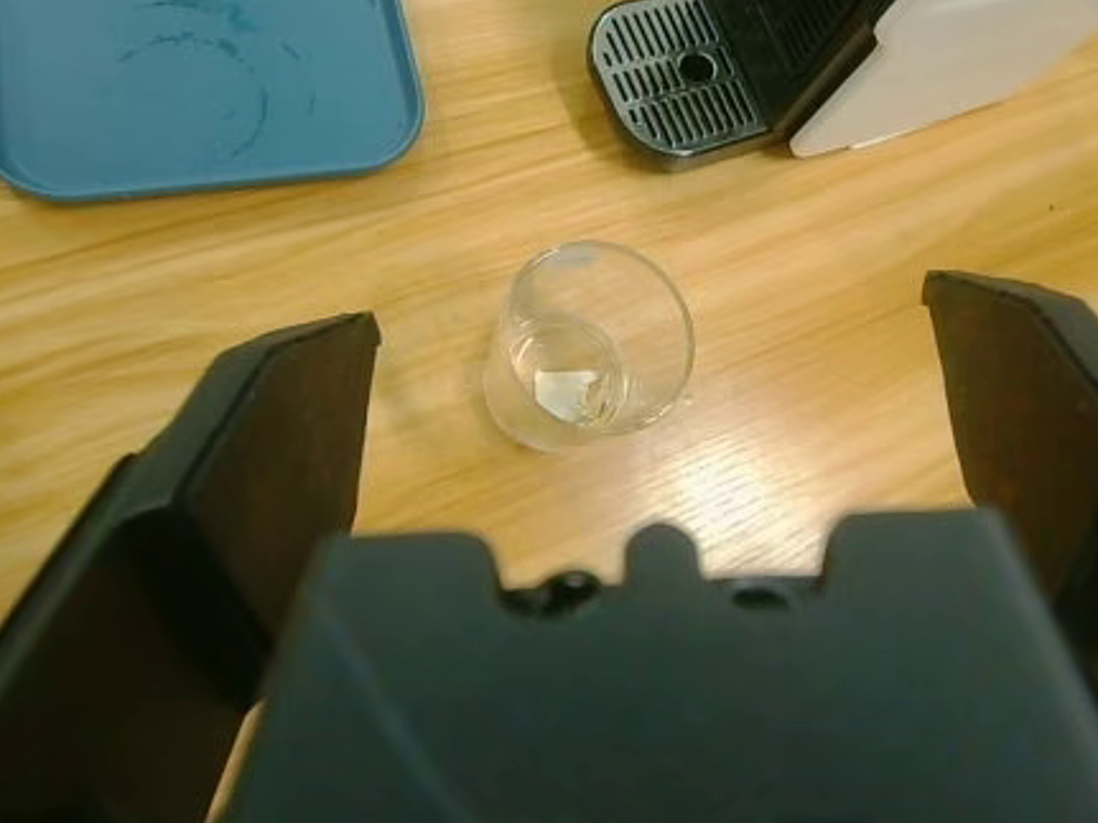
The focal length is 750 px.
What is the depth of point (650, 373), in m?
0.338
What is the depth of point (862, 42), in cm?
31.4
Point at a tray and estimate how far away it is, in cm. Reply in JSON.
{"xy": [182, 24], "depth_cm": 32.5}
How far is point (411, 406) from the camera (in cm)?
32.3
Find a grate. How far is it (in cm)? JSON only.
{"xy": [676, 87], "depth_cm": 37.0}
